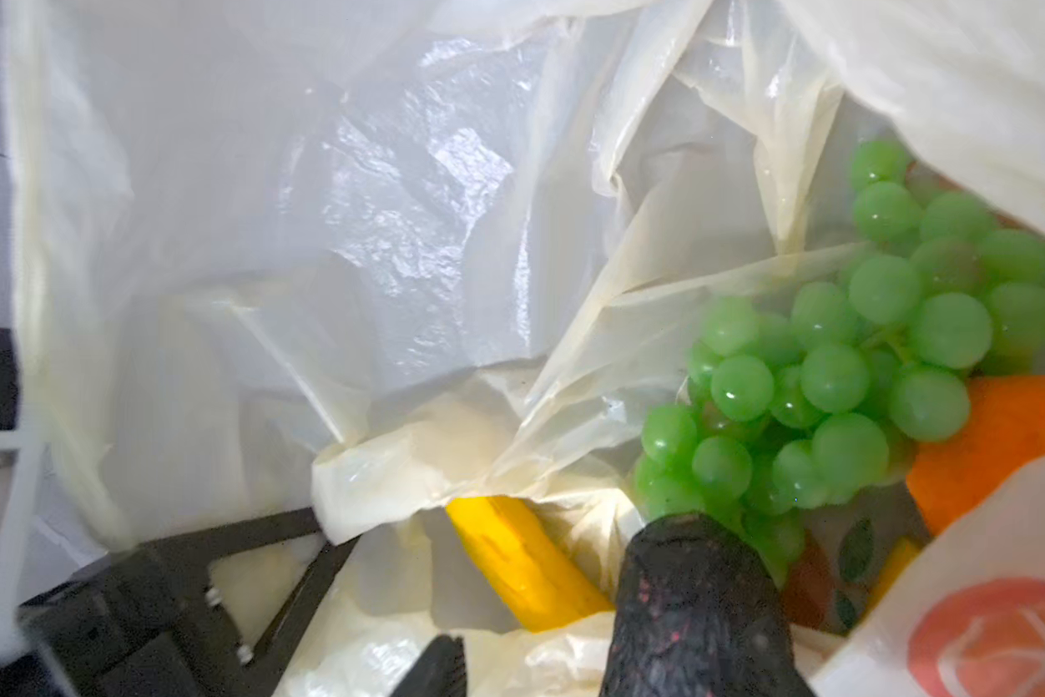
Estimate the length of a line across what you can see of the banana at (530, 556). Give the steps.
Actual span ≈ 2.9 cm
Edges: (493, 588), (552, 538)
Apparent span = √((552 − 493)² + (588 − 538)²) = 77 px
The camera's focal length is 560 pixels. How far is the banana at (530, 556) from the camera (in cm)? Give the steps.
Distance = focal length × actual span ÷ apparent span = 560 × 2.9 ÷ 77 = 21.1 cm
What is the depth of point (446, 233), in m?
0.23
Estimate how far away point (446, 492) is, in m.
0.22
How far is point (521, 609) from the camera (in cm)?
21.6
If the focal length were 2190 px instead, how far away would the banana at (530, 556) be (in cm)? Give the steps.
Distance = focal length × actual span ÷ apparent span = 2190 × 2.9 ÷ 77 = 82.5 cm
